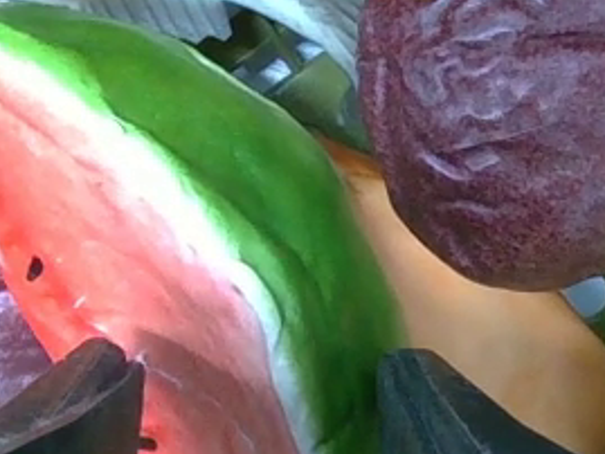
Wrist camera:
3D dist pixel (311,237) to pixel (219,102) = 1 inch.
depth to pixel (534,187) = 5 inches.
camera range to pixel (311,237) = 6 inches.
